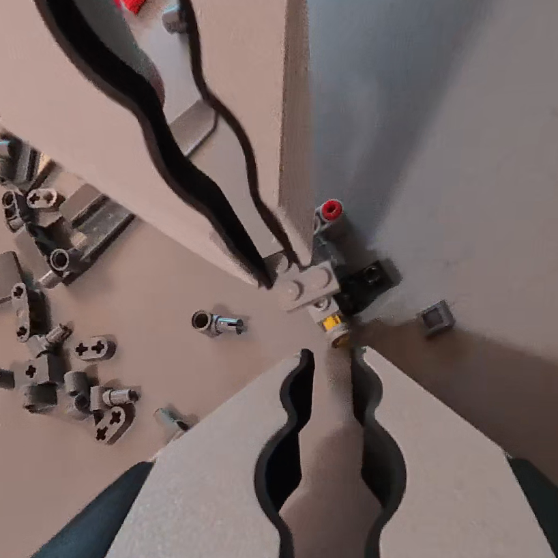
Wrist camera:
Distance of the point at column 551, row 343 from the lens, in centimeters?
13.6cm
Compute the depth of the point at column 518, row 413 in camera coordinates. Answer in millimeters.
133mm
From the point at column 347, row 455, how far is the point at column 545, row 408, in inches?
2.1in
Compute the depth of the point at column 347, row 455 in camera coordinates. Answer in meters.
0.148m
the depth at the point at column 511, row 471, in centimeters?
8.3cm
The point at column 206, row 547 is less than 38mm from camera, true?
no
